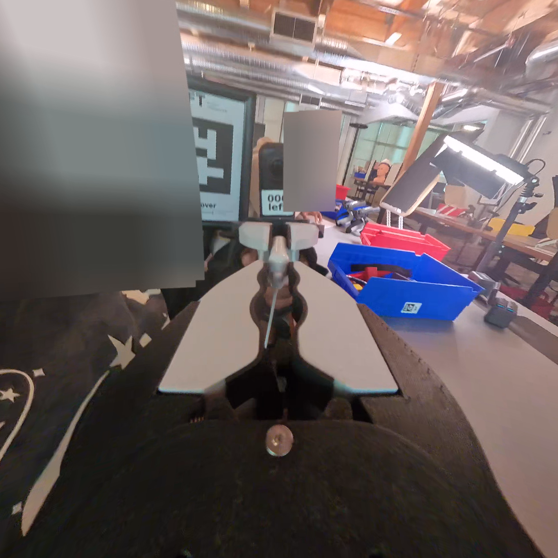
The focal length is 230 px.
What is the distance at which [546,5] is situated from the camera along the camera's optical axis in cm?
275.9

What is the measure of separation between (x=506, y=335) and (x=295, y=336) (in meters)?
0.732

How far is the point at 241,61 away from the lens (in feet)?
14.515

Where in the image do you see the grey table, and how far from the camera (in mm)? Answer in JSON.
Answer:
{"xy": [498, 377], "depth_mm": 428}

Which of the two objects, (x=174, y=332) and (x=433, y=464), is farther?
(x=174, y=332)

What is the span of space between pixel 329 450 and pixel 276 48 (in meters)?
5.194

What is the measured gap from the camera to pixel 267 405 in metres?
0.321

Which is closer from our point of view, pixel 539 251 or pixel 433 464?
pixel 433 464

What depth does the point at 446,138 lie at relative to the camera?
2.680ft

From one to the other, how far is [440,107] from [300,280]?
22.454 feet

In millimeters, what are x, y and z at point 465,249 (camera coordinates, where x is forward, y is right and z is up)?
(3370, 2679, 425)

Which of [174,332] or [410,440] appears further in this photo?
[174,332]

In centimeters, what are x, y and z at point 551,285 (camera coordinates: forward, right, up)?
(254.1, 295.7, -6.8)

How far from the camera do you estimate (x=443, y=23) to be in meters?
3.217

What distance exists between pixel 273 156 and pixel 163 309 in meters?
0.268

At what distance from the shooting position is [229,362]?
0.071 meters

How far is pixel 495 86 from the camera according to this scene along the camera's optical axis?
396.3cm

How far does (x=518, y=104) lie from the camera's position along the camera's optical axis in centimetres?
398.1
